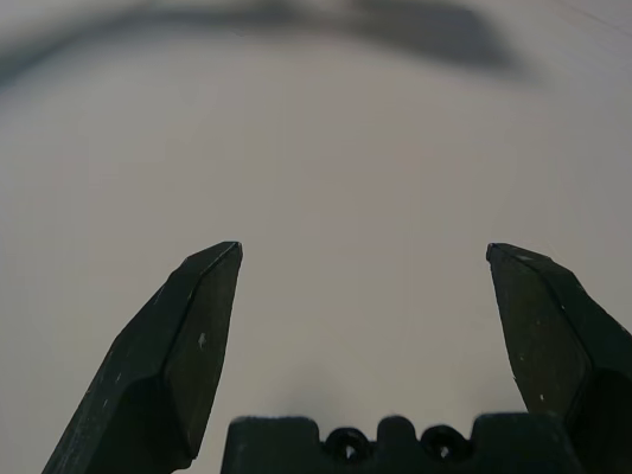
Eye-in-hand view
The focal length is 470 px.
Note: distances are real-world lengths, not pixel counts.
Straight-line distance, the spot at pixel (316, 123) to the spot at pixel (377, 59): 105 mm.
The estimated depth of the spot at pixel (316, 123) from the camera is 293 mm.
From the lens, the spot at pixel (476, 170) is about 277 mm away.
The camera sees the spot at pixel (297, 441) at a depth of 64 mm.
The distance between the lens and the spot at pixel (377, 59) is 358 mm.
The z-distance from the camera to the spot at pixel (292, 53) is 355 mm.
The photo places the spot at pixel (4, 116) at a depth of 281 mm.
